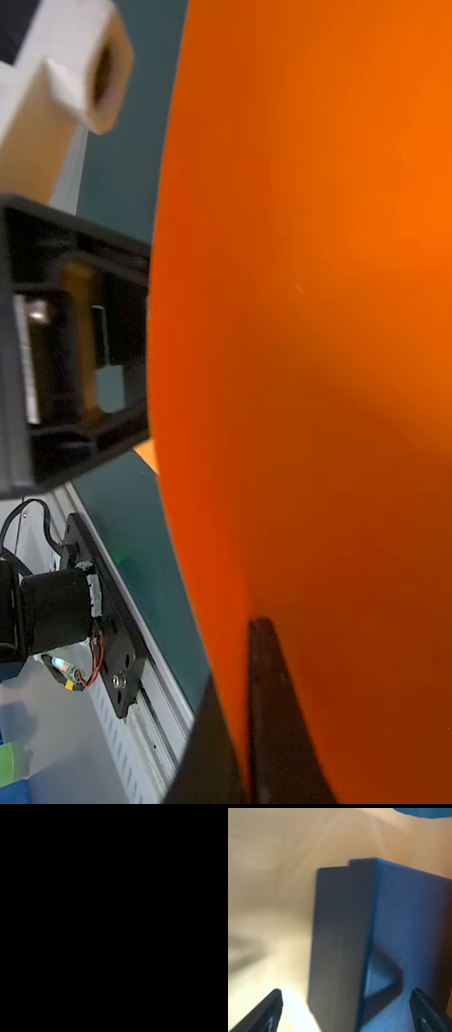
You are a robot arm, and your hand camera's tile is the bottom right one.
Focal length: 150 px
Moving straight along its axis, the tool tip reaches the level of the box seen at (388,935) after 0.007 meters.
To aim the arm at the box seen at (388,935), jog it 0.023 meters to the right and 0.042 meters up.
